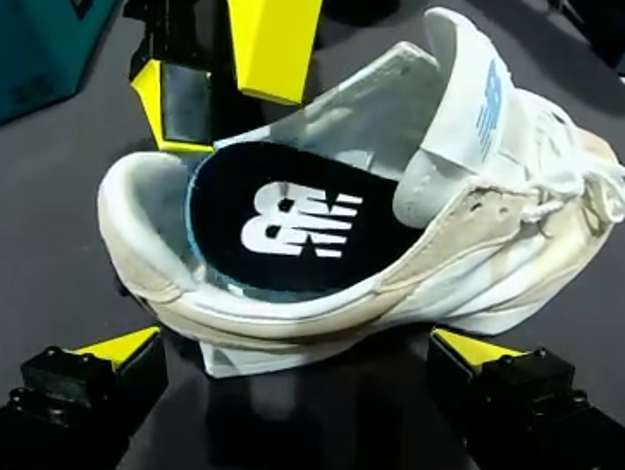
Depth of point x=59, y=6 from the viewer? It's 23.3 cm away.
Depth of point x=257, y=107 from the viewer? It's 26.3 cm away.
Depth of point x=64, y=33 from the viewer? It's 25.2 cm away.
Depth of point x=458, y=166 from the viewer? It's 8.8 cm away.
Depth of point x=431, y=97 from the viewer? It's 12.8 cm away.
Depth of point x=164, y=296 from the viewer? It's 10.6 cm away.
